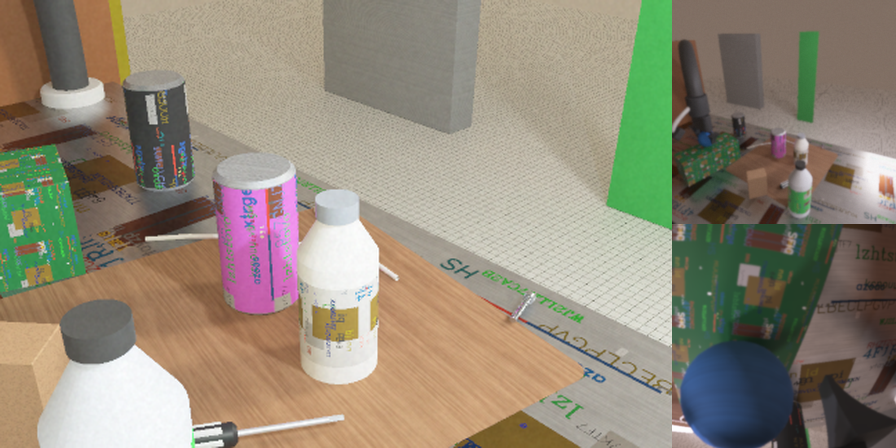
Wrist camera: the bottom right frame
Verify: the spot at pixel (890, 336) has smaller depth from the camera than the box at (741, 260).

No.

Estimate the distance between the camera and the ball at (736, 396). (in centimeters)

Approx. 6.9 cm.

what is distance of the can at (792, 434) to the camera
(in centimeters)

Approx. 27.6 cm.

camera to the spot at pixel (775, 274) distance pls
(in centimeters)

Approx. 9.3 cm.

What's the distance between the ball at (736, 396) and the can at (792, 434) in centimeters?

Approx. 25.3 cm.

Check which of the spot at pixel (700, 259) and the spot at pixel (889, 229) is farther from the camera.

The spot at pixel (889, 229).

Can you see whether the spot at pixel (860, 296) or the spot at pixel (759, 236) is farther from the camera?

The spot at pixel (860, 296).

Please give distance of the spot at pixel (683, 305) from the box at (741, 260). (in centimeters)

Approx. 4.4 cm.

